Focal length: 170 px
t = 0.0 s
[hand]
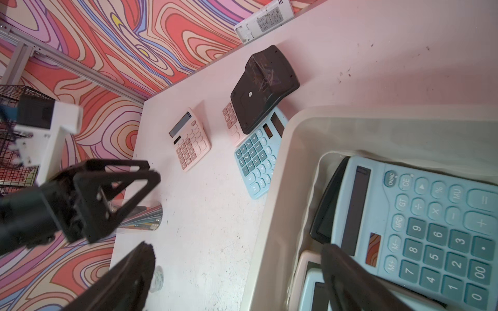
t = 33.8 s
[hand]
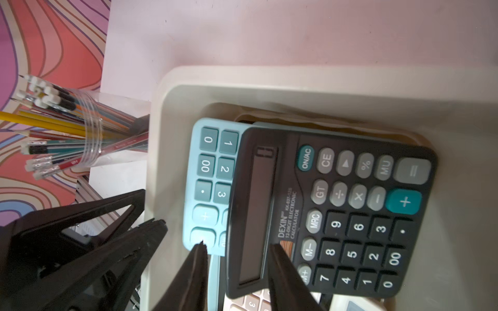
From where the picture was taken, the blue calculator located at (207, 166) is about 15 cm away.
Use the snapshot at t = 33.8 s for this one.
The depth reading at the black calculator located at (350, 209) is 13 cm.
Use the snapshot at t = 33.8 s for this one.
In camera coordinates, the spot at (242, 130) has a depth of 15 cm.
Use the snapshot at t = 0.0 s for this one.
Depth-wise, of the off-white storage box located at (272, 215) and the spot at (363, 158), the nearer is the off-white storage box located at (272, 215).
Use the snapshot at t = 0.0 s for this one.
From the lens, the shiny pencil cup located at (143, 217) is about 51 cm away.
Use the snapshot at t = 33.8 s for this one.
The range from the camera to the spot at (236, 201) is 12 cm.
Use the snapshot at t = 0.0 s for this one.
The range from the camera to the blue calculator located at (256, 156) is 36 cm.
